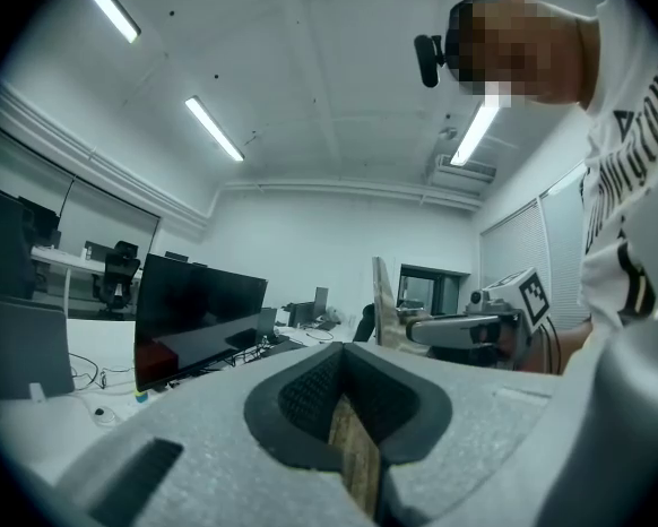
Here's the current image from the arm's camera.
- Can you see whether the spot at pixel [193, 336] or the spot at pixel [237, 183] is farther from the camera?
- the spot at pixel [237, 183]
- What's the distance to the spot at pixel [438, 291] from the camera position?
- 2.6 m
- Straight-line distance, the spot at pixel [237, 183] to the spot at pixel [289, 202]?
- 1.2 m
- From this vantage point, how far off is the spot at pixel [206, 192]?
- 3.2 m
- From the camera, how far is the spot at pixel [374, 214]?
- 2.8 m
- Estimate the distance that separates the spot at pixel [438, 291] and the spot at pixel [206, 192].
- 5.0 m
